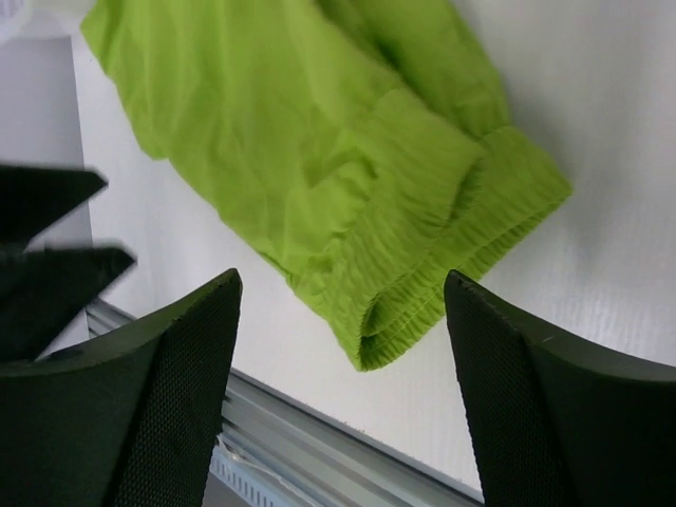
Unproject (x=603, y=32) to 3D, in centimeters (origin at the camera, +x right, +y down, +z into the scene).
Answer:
(11.4, -9.7, 17.0)

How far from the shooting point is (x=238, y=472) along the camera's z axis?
44.5 cm

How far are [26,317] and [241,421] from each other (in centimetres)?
32.5

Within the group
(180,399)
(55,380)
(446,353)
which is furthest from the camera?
(446,353)

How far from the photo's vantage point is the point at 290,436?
38.1 centimetres

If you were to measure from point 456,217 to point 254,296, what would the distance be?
254 mm

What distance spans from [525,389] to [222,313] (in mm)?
86

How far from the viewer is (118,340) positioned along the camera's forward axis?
0.270 feet

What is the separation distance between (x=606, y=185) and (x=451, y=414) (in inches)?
6.82

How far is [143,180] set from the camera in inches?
20.55

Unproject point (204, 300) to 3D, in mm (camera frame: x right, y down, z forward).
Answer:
(-38, 12, 111)

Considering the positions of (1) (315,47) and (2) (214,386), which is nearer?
(2) (214,386)

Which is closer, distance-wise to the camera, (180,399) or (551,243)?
(180,399)

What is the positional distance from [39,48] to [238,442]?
634mm

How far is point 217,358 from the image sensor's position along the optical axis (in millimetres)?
117

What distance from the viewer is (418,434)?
289 millimetres

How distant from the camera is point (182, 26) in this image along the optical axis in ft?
1.074

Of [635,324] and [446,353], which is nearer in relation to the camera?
[635,324]

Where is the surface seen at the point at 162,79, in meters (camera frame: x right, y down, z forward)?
(-0.160, -0.158, 0.353)

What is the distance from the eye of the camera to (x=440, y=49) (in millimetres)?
184

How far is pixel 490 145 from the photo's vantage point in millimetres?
180

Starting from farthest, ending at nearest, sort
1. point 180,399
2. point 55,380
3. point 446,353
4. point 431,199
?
1. point 446,353
2. point 431,199
3. point 180,399
4. point 55,380
